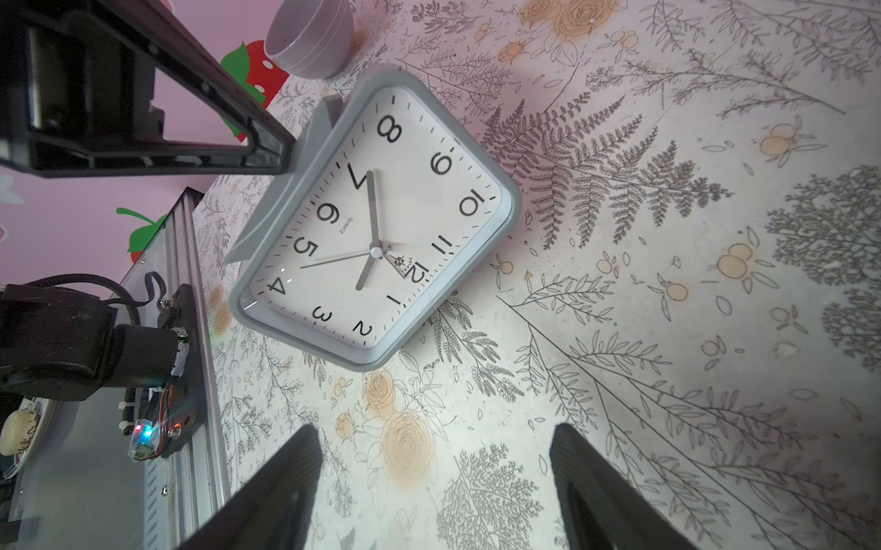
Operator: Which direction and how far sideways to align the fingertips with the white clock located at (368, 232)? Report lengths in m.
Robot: Just about 0.035 metres left.
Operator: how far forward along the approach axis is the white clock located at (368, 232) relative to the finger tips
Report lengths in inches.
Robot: 3.4 inches along the approach axis.
